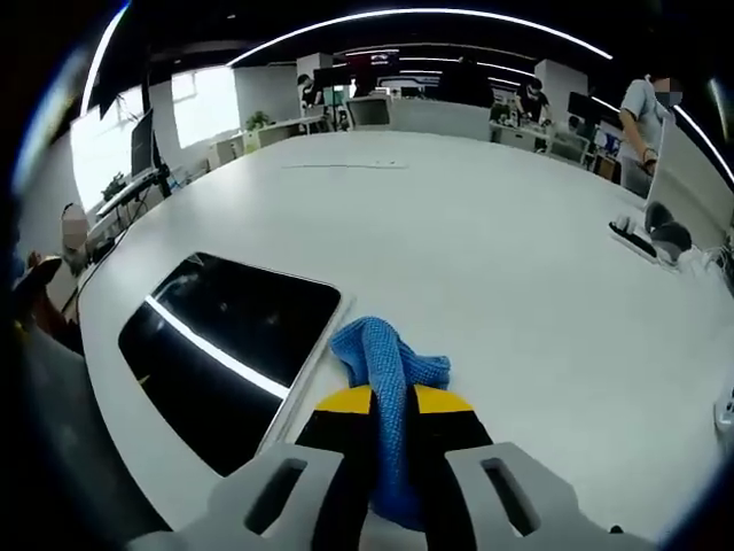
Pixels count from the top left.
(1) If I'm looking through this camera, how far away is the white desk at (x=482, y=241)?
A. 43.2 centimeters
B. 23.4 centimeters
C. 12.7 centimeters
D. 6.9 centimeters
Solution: B.
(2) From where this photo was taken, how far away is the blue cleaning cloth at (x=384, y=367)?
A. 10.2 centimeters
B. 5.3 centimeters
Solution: A.
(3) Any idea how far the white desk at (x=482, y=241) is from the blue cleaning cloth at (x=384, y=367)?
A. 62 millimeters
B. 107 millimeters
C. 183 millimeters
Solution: C.
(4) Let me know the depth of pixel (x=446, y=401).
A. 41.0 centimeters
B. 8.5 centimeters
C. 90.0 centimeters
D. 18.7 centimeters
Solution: B.
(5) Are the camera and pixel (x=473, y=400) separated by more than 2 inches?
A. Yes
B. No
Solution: A.
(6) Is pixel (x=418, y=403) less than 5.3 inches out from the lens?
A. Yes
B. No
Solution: A.
